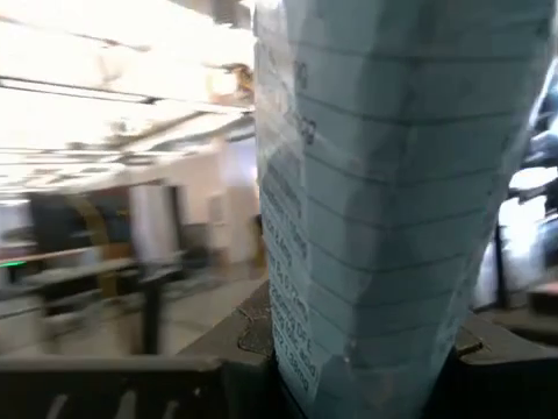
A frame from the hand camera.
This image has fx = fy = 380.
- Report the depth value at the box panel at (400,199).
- 0.05 m from the camera.
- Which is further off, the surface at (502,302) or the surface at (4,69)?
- The surface at (4,69) sits farther back.
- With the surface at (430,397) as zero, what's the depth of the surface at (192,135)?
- 3.56 m, approximately.
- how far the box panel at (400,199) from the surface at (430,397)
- 0.04 m
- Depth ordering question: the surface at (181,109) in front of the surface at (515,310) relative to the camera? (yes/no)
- no
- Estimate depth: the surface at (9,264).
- Estimated at 2.57 m.
